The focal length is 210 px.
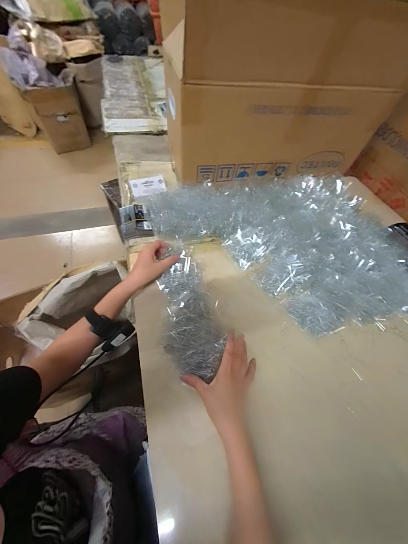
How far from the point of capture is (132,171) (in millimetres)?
675

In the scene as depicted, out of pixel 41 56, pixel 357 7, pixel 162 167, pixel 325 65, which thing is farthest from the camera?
pixel 41 56

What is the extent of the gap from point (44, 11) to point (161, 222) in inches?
88.19

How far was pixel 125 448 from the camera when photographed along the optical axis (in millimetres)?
421

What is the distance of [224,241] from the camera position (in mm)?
556

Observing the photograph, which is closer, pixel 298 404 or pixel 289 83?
pixel 298 404

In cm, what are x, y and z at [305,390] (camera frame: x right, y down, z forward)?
(19.2, 22.3, 39.2)

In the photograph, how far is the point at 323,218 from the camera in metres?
0.579

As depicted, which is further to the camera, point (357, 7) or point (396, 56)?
point (396, 56)

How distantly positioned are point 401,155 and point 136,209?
0.765 meters

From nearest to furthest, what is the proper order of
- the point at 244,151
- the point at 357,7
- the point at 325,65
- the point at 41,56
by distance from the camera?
the point at 357,7 → the point at 325,65 → the point at 244,151 → the point at 41,56

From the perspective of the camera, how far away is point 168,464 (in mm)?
328

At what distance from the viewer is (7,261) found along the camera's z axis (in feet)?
4.105

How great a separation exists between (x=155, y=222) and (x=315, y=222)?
42.8 centimetres

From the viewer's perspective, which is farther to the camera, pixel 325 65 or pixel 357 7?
pixel 325 65

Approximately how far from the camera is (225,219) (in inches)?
21.43

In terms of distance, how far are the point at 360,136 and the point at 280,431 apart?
754 millimetres

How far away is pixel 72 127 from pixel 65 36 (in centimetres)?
69.4

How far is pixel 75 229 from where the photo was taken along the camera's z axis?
1.389 metres

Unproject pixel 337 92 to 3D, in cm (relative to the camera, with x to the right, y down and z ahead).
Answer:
(30.1, -40.4, 47.0)

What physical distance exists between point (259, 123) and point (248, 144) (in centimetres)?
5.2

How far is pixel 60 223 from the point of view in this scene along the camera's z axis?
1409 mm

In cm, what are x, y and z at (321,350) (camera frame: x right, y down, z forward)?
(24.7, 16.6, 43.9)
